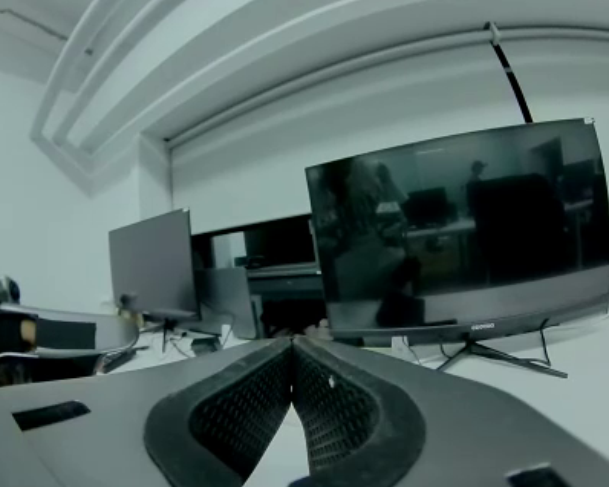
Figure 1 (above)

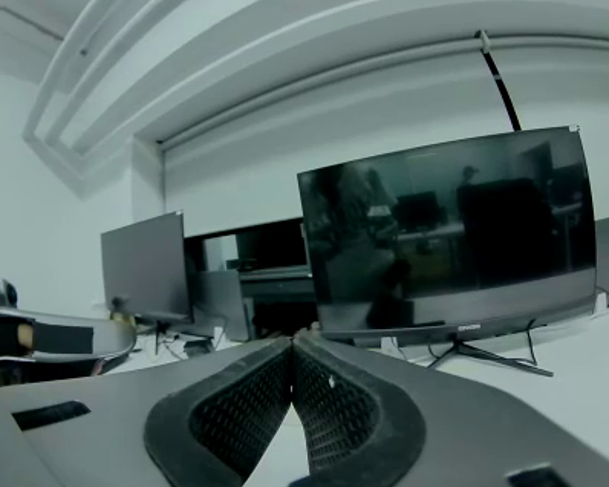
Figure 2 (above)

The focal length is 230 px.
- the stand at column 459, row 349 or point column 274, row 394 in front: Point column 274, row 394
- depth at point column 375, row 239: 428 millimetres
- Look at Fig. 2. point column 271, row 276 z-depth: 1057 millimetres
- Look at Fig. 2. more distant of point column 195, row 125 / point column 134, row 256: Point column 195, row 125
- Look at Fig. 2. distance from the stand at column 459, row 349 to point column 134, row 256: 1056 millimetres
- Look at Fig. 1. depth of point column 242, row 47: 750 millimetres
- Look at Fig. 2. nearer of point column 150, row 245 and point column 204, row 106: Point column 150, row 245
